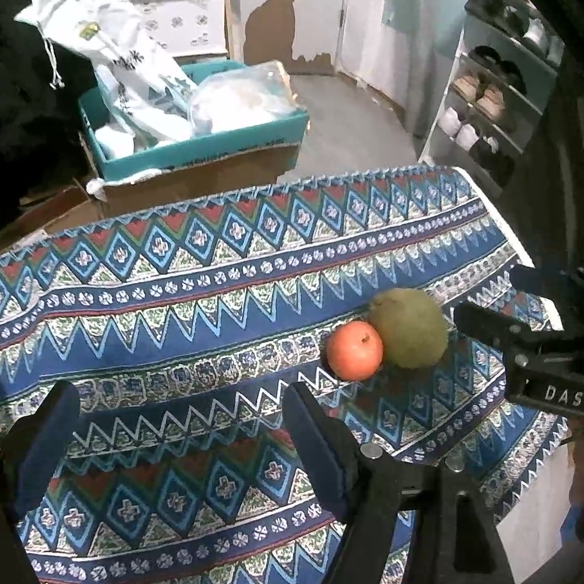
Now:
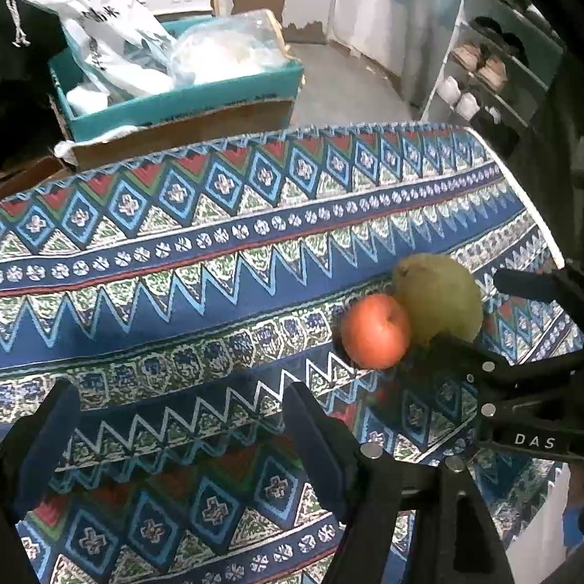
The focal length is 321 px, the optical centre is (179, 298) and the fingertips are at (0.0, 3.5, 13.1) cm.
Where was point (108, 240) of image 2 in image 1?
[144, 274]
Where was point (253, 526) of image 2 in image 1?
[255, 501]
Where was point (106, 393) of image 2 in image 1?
[143, 394]
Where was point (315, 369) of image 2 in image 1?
[306, 379]
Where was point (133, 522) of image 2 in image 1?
[161, 494]
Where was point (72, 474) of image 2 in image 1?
[115, 456]
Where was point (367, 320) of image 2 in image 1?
[348, 342]
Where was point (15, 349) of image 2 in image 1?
[70, 359]
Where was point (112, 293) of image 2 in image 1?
[148, 317]
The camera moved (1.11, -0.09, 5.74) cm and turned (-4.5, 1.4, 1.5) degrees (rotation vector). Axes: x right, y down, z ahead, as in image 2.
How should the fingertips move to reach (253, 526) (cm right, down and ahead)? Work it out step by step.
Match in image 1: (255, 501)
Lens distortion: too large to triangulate
Depth ≈ 14.0 cm
Right of the camera ≈ 4.0 cm
Down from the camera ≈ 12.4 cm
Offset = (right, down, depth) - fingertips = (4.0, 12.4, 14.0) - (0.0, 3.5, 13.1) = (4.0, 8.9, 0.9) cm
Between the fingers? no
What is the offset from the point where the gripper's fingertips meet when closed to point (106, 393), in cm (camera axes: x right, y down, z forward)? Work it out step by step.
Match in image 1: (143, 394)
Lens distortion: too large to triangulate
Depth ≈ 17.0 cm
Right of the camera ≈ -4.1 cm
Down from the camera ≈ 5.3 cm
Offset = (right, down, depth) - fingertips = (-4.1, 5.3, 17.0) - (0.0, 3.5, 13.1) = (-4.1, 1.8, 3.9) cm
Between the fingers? no
